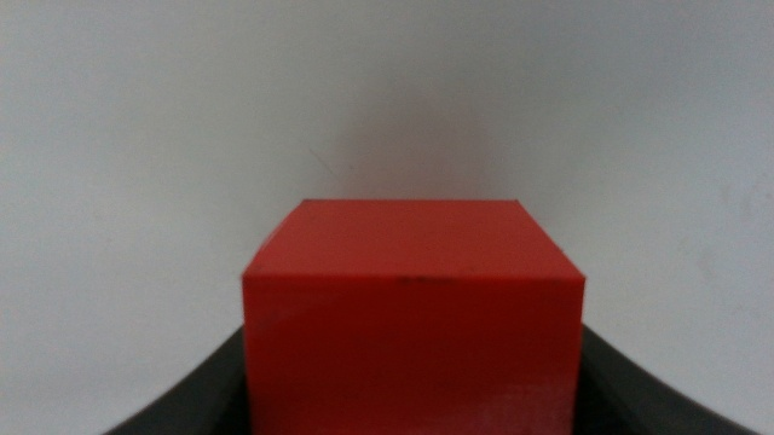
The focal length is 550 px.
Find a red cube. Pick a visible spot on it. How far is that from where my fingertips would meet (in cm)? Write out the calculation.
Where the fingertips would meet: pixel (412, 367), depth ≈ 11.9 cm
Red cube: pixel (415, 295), depth ≈ 8.2 cm
Ahead = object depth − fingertip depth = 8.2 − 11.9 = -3.7 cm
Right of the fingertips ≈ -0.2 cm
Down from the fingertips ≈ -2.1 cm
Total distance = √(ahead² + right² + down²) = √((-3.7)² + (-0.2)² + (-2.1)²) = 4.3 cm
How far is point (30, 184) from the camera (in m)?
0.128
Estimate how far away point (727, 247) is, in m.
0.143
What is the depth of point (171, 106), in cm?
12.7
